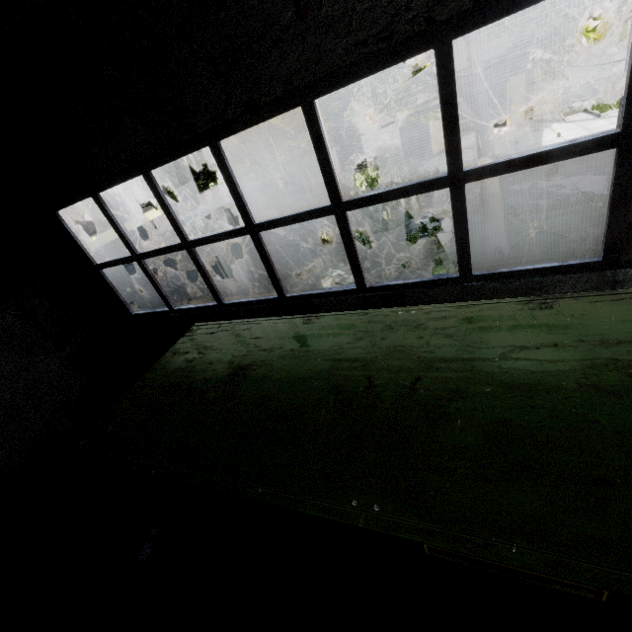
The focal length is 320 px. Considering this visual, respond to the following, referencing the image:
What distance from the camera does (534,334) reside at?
92.0 inches

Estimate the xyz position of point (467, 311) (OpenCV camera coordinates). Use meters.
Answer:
(1.34, -0.04, 2.79)

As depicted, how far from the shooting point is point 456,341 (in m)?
2.54

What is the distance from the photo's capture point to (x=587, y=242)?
8133mm

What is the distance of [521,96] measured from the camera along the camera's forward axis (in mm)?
19297

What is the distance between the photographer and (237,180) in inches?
162

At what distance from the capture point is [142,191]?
17156 mm

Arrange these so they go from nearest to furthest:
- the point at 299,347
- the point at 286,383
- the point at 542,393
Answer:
the point at 542,393 → the point at 286,383 → the point at 299,347

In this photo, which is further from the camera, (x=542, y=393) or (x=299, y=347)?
(x=299, y=347)

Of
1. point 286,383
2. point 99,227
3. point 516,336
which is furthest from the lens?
point 99,227

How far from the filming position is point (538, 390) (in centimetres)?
196

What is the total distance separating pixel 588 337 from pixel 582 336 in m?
0.03

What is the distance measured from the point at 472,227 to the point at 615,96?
16112mm

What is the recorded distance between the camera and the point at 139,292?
39.4ft

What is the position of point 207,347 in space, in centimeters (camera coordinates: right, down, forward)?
(-131, 38, 383)

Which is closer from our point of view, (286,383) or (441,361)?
(441,361)

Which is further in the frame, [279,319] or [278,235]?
[278,235]

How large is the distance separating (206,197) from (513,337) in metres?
15.9

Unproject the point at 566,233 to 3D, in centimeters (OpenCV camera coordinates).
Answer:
(685, -226, 865)

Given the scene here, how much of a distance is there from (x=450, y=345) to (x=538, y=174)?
14714 mm

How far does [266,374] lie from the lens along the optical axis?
301cm

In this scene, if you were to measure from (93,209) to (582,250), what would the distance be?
8010 cm

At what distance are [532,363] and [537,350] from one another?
15 centimetres
